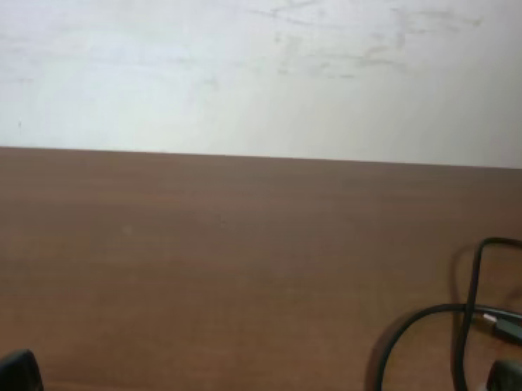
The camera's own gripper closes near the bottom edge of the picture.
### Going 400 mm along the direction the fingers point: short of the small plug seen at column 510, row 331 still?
no

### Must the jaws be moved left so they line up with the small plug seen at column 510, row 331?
no

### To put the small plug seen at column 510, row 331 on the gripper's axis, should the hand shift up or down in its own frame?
down

